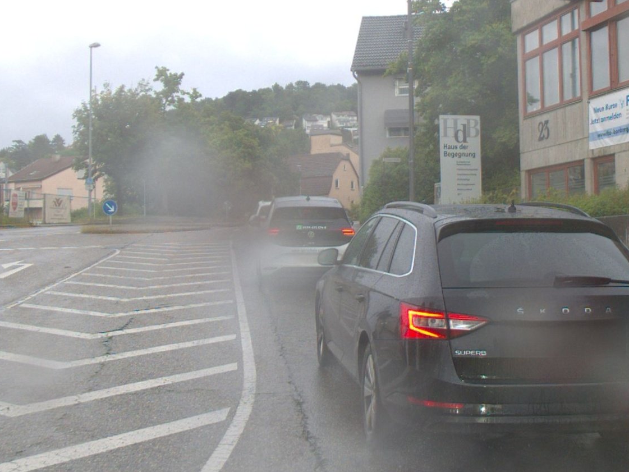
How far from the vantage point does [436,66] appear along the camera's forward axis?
29850mm

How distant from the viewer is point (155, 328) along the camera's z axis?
1091 cm

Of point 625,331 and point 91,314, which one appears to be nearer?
point 625,331

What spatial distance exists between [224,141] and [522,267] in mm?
70965

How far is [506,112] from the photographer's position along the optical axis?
1193 inches

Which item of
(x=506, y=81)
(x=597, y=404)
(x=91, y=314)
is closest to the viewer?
(x=597, y=404)

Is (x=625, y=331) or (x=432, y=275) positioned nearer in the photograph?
(x=625, y=331)

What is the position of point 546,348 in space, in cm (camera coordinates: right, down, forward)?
(109, 51, 425)

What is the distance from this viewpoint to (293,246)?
588 inches

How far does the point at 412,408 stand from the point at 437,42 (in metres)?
27.3

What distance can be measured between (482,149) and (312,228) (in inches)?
795

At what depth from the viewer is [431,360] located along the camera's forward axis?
181 inches

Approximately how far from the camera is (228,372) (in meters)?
8.20

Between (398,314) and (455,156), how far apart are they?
2362 centimetres

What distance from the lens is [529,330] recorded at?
14.5ft

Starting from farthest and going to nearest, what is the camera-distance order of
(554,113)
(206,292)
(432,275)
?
1. (554,113)
2. (206,292)
3. (432,275)

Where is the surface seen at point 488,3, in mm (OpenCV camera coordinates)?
(5986, -7636, 30608)

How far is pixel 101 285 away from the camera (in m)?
16.3

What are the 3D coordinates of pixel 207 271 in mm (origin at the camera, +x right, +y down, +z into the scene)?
(-2247, 709, 19321)

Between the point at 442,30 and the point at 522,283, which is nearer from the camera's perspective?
the point at 522,283

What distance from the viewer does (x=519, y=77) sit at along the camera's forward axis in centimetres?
2668

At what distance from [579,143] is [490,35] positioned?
257 inches

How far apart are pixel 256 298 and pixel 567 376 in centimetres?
1056
